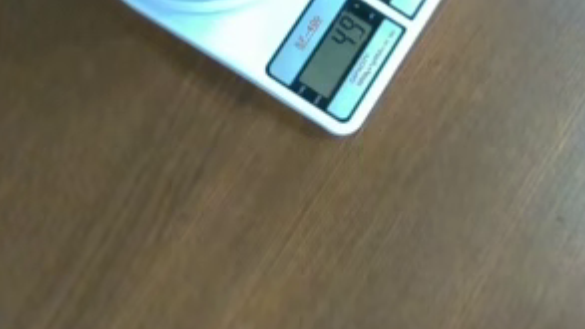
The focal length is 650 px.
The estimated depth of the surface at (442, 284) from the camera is 36.6 cm.
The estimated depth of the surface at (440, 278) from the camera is 36.7 cm.
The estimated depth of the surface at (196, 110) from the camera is 38.6 cm.
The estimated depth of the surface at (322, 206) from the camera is 37.5 cm.
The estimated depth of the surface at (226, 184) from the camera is 37.9 cm.
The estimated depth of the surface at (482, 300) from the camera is 36.4 cm.
